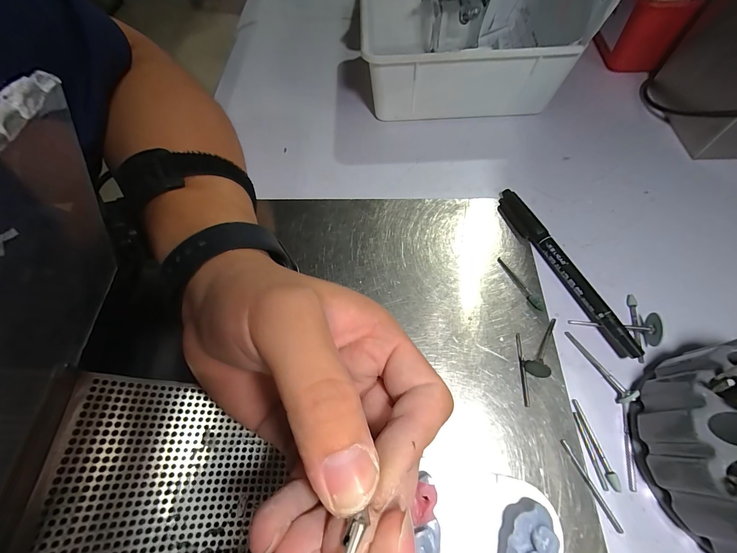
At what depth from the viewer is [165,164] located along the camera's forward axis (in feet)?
0.604

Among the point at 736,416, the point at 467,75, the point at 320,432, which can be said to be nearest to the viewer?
the point at 320,432

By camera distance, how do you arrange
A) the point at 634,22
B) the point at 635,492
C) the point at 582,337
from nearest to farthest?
the point at 635,492, the point at 582,337, the point at 634,22

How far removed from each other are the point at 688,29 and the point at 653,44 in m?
0.022

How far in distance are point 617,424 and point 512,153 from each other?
21.0 centimetres

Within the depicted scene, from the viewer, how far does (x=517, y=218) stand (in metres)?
0.235

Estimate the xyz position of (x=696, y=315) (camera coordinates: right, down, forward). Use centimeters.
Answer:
(22.6, 2.6, 21.7)

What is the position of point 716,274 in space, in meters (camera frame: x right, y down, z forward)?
(0.249, -0.001, 0.226)

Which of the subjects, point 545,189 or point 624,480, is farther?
point 545,189

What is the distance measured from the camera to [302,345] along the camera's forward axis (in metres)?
0.099

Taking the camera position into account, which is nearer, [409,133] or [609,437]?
[609,437]

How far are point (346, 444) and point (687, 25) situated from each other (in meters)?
0.421

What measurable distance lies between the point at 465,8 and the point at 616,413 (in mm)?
351

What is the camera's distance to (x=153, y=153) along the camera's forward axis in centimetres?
18.5

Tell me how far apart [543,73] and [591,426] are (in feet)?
0.844

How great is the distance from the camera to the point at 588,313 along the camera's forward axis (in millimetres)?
198

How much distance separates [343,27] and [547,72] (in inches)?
9.72

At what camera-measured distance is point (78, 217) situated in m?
0.158

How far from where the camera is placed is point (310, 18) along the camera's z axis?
1.261 feet

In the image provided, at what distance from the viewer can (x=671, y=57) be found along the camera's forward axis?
286mm

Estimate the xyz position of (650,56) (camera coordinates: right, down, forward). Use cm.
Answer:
(26.3, -20.6, 29.5)

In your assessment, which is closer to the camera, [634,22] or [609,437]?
[609,437]

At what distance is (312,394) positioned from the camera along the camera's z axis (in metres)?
0.092
